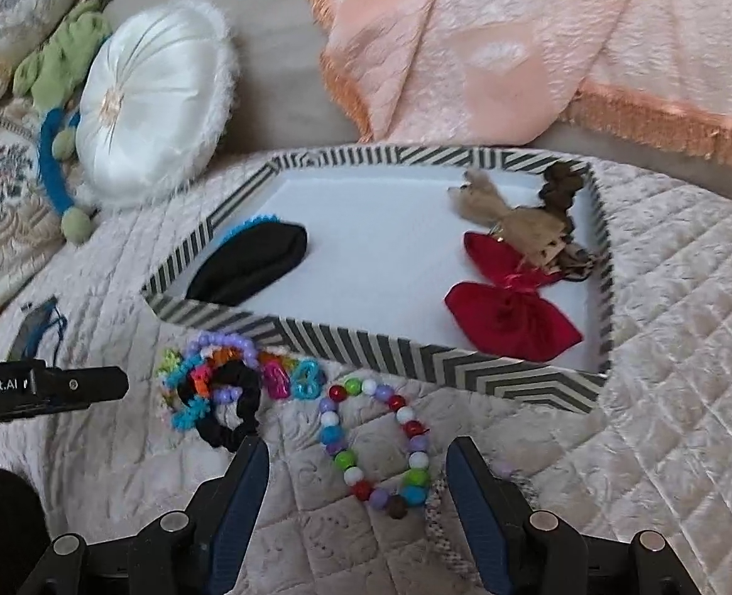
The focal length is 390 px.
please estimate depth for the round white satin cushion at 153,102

approximately 44.9 cm

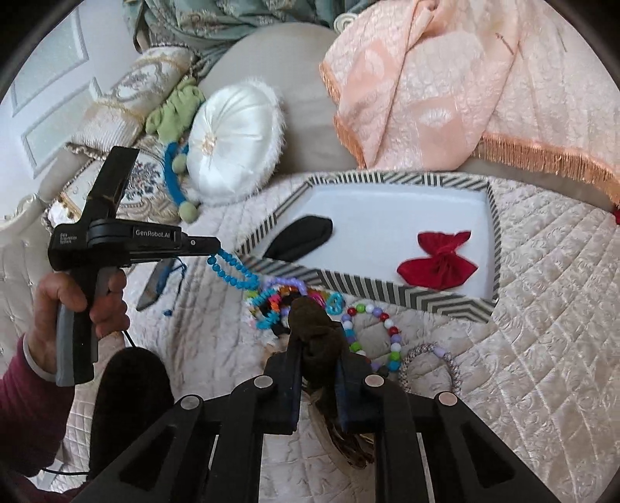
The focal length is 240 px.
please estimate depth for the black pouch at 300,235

approximately 31.9 cm

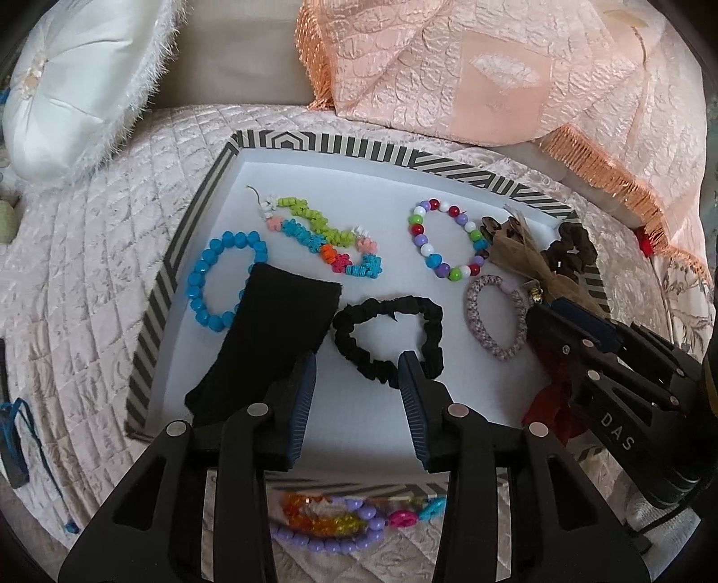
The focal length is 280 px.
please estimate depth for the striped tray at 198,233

approximately 16.0 cm

